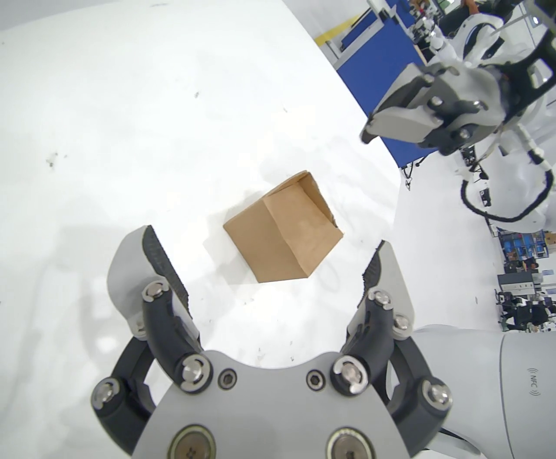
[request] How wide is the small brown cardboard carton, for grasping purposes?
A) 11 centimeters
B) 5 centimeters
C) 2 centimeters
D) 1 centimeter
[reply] A) 11 centimeters
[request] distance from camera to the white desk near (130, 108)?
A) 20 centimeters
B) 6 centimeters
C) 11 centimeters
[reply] A) 20 centimeters
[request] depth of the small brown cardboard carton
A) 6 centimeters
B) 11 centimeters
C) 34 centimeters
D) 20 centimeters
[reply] D) 20 centimeters
